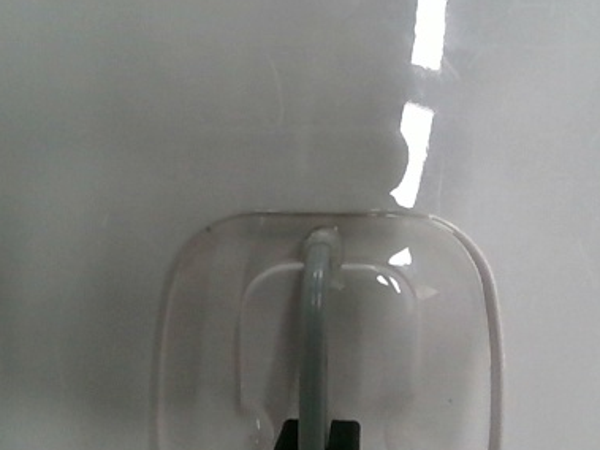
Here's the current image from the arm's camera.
Input: need distance point (x=461, y=257) to point (x=219, y=230)
Use centimetres. Just the number.
Output: 6.7
Input: From the camera, how far is point (x=461, y=257)? Use centimetres. Just the number.
Output: 16.5
Input: Distance of point (x=300, y=51) from the lens? Use centimetres. Just the number.
Output: 16.1
Input: Measure how far point (x=73, y=138) and point (x=322, y=289) are from each other. Use centimetres. Just the number.
Output: 7.8
Input: How far away from the viewer does point (x=322, y=289) sit? Use centimetres. Just the number.
Output: 15.1
Input: distance point (x=298, y=295) and point (x=300, y=51)
Use centimetres. Just the number.
Output: 6.5
